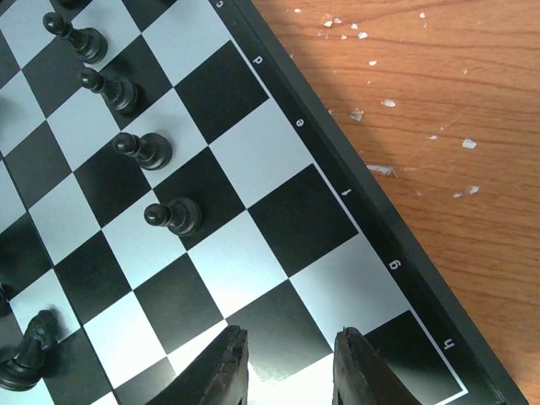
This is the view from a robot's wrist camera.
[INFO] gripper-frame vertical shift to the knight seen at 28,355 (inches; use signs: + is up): -2
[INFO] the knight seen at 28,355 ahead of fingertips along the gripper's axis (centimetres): 4
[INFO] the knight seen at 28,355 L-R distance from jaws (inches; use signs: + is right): -5
